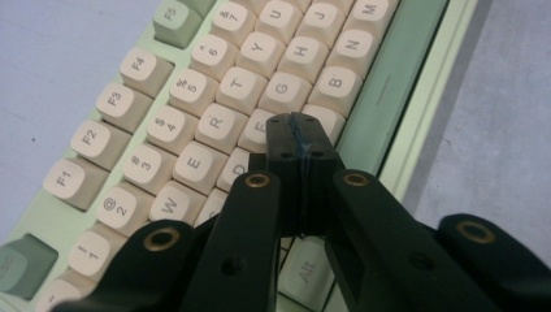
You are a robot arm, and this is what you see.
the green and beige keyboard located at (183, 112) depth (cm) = 12
